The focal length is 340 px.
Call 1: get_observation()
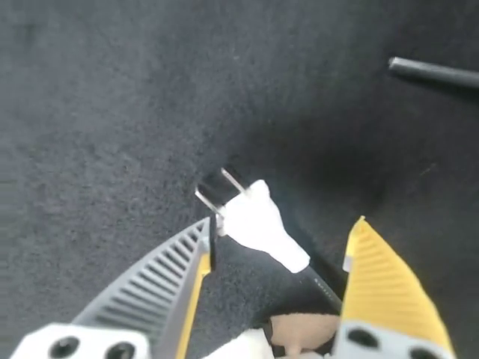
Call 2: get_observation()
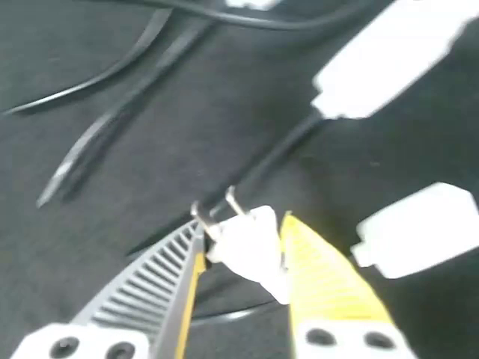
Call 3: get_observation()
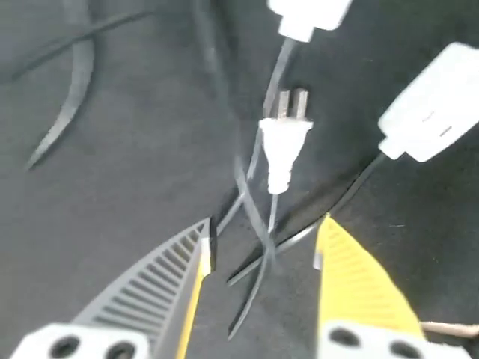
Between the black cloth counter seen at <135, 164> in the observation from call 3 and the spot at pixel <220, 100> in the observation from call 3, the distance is 2 inches.
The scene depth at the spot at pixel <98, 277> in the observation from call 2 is 7 inches.
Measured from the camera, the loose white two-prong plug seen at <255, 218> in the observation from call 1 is 5 inches away.
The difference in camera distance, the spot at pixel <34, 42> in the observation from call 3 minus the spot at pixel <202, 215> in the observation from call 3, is -2 inches.
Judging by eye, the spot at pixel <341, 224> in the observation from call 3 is 8 inches from the camera.
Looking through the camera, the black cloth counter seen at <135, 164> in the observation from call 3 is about 7 inches away.
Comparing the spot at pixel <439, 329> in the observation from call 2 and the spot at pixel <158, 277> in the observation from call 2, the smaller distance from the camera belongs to the spot at pixel <158, 277> in the observation from call 2.
